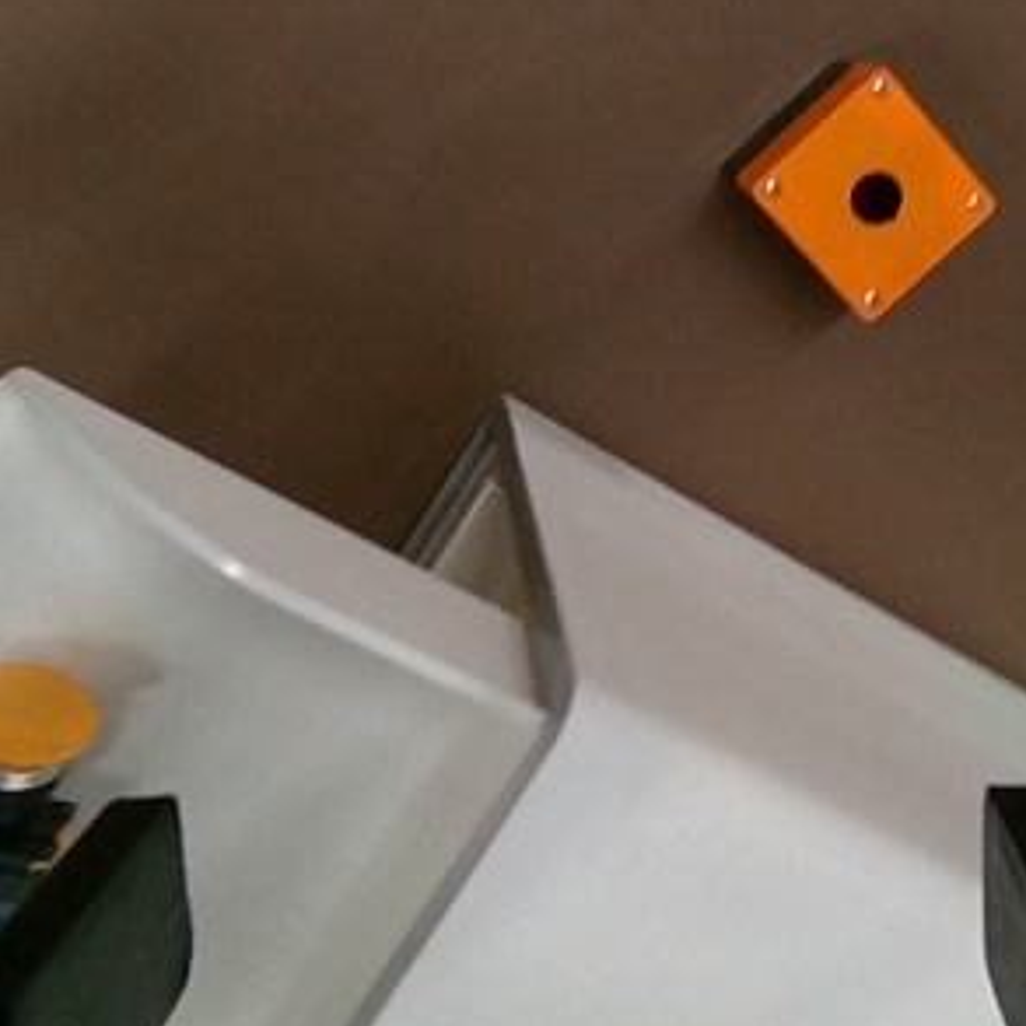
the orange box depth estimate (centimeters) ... 54.7
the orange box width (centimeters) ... 8.8
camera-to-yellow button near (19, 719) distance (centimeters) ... 35.4
